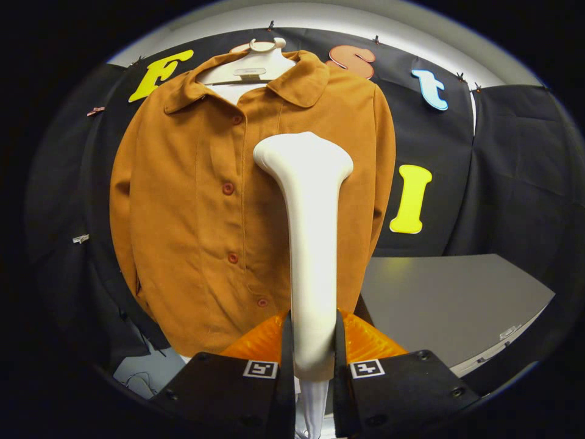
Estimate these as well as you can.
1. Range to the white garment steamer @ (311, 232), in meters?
0.127
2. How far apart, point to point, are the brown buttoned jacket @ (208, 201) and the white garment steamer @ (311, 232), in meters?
0.163
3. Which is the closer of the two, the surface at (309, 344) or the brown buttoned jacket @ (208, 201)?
surface at (309, 344)
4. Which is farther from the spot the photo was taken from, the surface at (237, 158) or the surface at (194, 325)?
surface at (194, 325)
